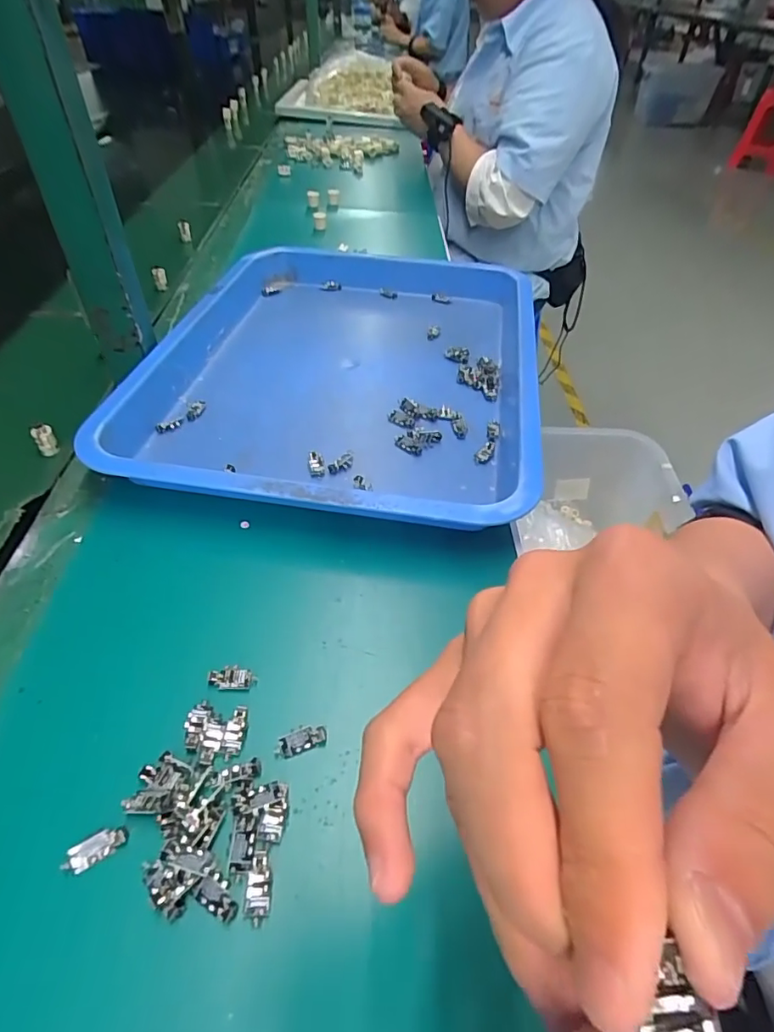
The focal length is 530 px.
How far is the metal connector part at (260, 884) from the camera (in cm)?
23.4
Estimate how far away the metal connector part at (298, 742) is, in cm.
27.9
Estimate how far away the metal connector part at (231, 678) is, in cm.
30.1
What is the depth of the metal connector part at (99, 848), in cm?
24.3
